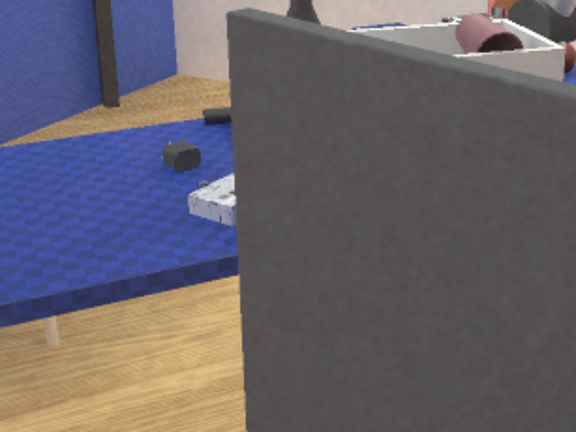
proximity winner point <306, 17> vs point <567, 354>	point <567, 354>
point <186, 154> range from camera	1.40 m
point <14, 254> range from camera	1.18 m
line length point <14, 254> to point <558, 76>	0.79 m
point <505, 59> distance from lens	1.33 m
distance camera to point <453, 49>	1.51 m
